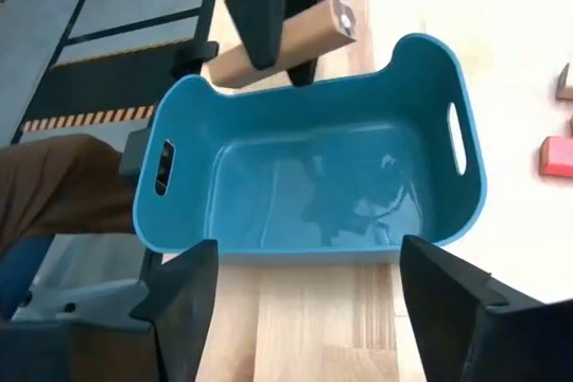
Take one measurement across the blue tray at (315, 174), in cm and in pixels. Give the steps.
Real size: about 20.1 cm
Edges: (136, 197), (476, 133)
Size in the image = sqrt((476 - 136)^2 + (197 - 133)^2) = 346 px
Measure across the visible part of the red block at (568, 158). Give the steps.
Real size: about 2.5 cm
Edges: (567, 176), (570, 138)
Size in the image = sqrt((570 - 567)^2 + (176 - 138)^2) = 38 px
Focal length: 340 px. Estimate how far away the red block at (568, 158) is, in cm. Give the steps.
Distance = focal length * real size / size in the image = 340 * 2.5 / 38 = 22.4 cm
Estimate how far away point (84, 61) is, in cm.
202.6
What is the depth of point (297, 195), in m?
0.278
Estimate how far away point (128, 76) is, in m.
1.817
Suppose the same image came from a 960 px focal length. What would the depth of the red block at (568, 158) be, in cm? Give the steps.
Distance = focal length * real size / size in the image = 960 * 2.5 / 38 = 63.2 cm
